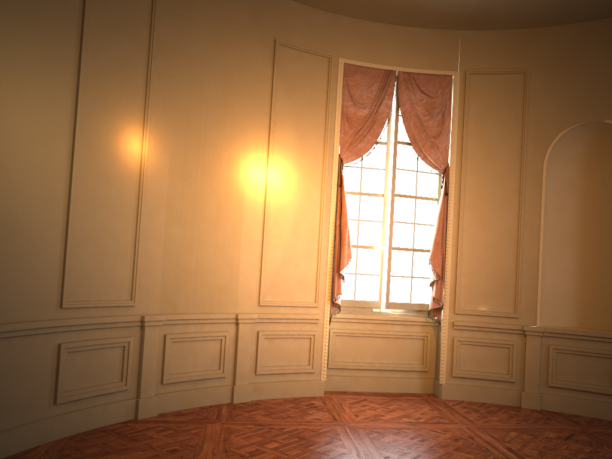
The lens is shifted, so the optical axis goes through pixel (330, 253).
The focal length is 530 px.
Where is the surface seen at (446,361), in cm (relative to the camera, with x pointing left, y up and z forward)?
(-132, -122, 602)

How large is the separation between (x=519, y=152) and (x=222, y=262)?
3506 millimetres

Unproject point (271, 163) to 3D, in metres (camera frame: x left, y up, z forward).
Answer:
(0.62, 0.95, 5.56)

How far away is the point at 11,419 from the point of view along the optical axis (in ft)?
11.7

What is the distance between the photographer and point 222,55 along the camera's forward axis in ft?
17.1

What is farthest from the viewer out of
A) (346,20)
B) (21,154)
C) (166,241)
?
(346,20)

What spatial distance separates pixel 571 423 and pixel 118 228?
4.62 meters

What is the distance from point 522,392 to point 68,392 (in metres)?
4.47

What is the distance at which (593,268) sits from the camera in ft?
19.8

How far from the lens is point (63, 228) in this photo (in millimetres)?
3926

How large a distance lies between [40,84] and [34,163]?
1.82 ft

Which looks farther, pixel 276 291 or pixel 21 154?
pixel 276 291

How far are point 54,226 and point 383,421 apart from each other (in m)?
3.24

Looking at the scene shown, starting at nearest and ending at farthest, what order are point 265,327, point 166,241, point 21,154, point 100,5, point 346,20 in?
point 21,154, point 100,5, point 166,241, point 265,327, point 346,20

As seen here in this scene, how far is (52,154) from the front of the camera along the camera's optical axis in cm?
381

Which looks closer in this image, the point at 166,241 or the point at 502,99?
the point at 166,241

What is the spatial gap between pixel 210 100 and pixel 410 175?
2.45 m

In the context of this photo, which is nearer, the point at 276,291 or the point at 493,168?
the point at 276,291

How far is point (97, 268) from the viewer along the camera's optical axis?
13.9ft

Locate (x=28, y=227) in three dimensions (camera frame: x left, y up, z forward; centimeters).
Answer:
(208, 18, 364)

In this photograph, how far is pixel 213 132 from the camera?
516 centimetres

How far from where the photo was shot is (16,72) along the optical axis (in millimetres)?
3491

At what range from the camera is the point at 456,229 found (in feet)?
19.9
